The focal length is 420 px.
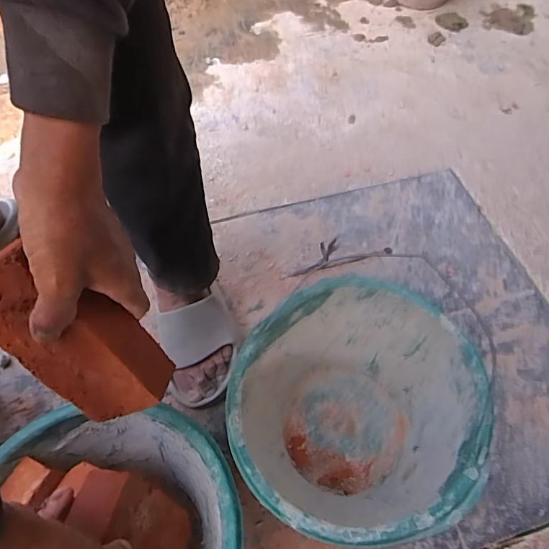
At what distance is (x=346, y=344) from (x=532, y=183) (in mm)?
534

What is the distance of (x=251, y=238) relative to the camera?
30.36 inches

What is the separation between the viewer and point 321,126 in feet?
3.05

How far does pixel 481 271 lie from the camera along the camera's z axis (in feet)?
2.37

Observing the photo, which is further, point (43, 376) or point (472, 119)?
point (472, 119)

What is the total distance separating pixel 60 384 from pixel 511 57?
3.814ft

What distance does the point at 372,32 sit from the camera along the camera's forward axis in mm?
1097

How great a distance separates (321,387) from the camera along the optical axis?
611 millimetres

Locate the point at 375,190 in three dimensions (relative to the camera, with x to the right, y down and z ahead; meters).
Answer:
(0.195, -0.162, 0.820)

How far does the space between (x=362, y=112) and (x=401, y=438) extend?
698 millimetres

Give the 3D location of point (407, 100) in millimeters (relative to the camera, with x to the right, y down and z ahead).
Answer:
(295, -385, 944)

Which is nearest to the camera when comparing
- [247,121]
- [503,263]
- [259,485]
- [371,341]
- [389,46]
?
[259,485]

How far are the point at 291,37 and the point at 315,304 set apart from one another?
0.85 m

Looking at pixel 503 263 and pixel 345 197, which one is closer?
pixel 503 263

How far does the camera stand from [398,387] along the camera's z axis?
0.58m

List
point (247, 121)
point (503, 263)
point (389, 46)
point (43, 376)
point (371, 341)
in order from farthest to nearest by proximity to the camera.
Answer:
point (389, 46) → point (247, 121) → point (503, 263) → point (371, 341) → point (43, 376)

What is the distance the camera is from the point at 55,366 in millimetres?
334

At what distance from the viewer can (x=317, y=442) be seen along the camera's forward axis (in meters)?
0.58

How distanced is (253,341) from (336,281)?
12.7 centimetres

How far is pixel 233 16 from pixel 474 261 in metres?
0.90

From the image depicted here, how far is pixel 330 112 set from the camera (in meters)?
0.96

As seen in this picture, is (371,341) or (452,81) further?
(452,81)

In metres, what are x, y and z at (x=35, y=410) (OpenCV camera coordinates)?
(-0.345, 0.196, 0.610)
